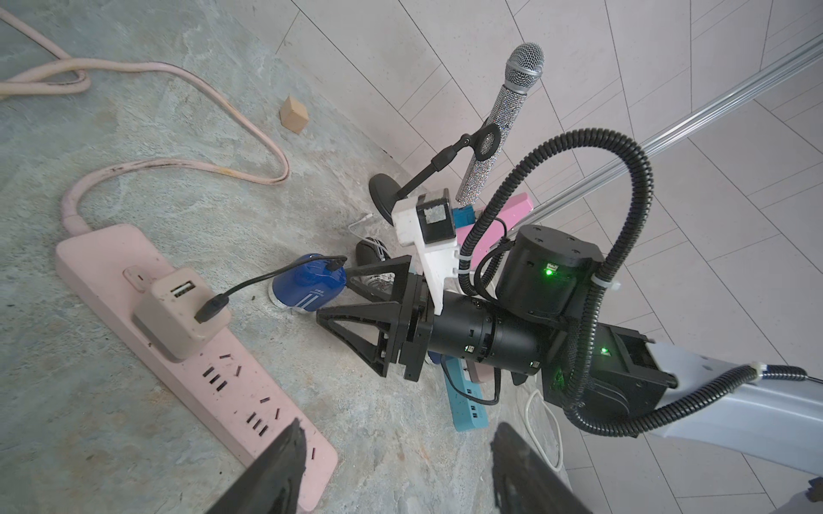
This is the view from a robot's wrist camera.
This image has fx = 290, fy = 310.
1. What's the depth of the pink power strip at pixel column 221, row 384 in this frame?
Looking through the camera, the pink power strip at pixel column 221, row 384 is about 20.9 centimeters away.
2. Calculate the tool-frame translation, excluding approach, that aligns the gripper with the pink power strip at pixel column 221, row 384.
The in-plane displacement from the gripper axis to the pink power strip at pixel column 221, row 384 amounts to 13.0 centimeters left and 7.6 centimeters down.
